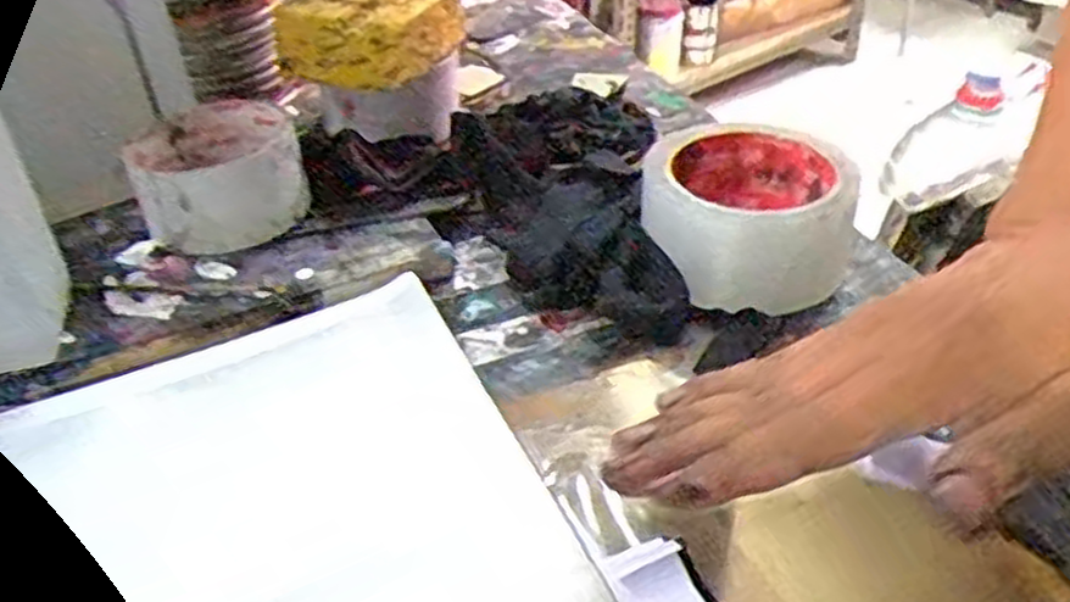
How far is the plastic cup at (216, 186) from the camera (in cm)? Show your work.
Endpoints: (138, 204), (300, 147)
Real size ≈ 8.5 cm
Size in the image = √((300 - 138)² + (204 - 147)²) = 172 px
Focal length ≈ 930 px
Distance from the camera = focal length · real size / size in the image = 930 · 8.5 / 172 = 46.0 cm
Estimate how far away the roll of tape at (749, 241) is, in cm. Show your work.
Endpoints: (640, 215), (855, 215)
Real size ≈ 10.3 cm
Size in the image = 855 - 640 = 215 px
Distance from the camera = focal length · real size / size in the image = 930 · 10.3 / 215 = 44.6 cm
